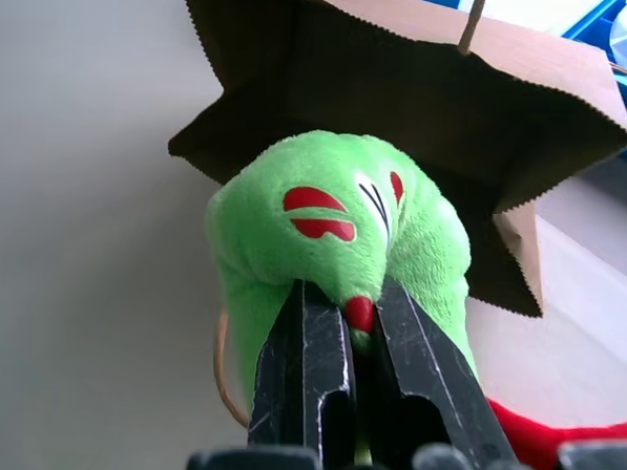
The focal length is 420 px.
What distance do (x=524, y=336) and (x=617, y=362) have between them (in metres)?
0.055

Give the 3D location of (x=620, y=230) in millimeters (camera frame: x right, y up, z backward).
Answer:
(223, 3, -300)

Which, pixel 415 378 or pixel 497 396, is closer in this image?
pixel 415 378

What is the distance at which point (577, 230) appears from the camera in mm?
298

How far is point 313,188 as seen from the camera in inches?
3.46

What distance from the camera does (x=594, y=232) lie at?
29.8 cm

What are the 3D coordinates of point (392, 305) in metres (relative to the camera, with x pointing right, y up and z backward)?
(0.014, -0.012, -0.073)

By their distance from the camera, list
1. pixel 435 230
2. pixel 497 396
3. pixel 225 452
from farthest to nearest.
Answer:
pixel 497 396, pixel 435 230, pixel 225 452

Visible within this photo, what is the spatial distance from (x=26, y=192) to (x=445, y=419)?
340mm

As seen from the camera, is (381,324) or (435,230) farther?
(435,230)

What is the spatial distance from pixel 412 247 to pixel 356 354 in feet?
0.131

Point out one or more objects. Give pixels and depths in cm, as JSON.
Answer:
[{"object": "red chili toy", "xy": [564, 436], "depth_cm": 20.2}]

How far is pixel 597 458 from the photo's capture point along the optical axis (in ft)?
0.162

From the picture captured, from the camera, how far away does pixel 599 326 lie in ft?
0.852

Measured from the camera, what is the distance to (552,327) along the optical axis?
0.258 meters

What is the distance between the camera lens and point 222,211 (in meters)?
0.100

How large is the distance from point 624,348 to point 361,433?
0.263 m

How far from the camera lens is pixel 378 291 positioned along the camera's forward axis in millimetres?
75
